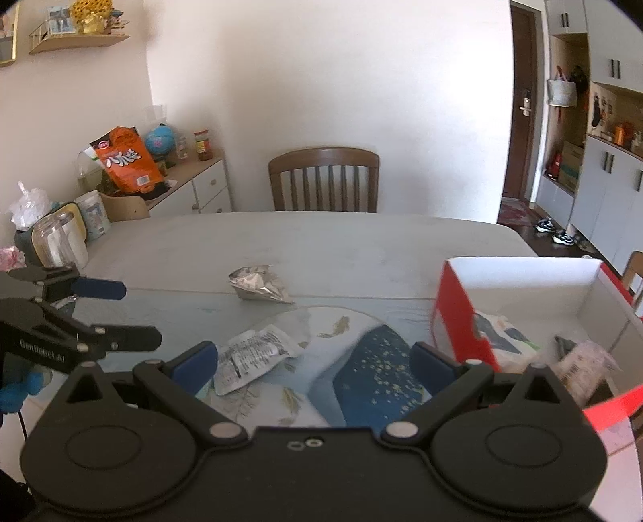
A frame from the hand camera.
Operator: After setting the jaws for the orange snack bag near [123, 154] and then reaching for the silver foil wrapper, is the jaw gap too wide or too narrow?
[A] too narrow
[B] too wide
Robot: [B] too wide
Operator: A case fits the silver foil wrapper snugly. Would there be room to spare if the orange snack bag near [123, 154] were put in it instead?
[A] yes
[B] no
Robot: [B] no
Operator: Could the gripper sweep through the whole left half of the photo and hit the orange snack bag near [123, 154]?
[A] yes
[B] no
Robot: [A] yes
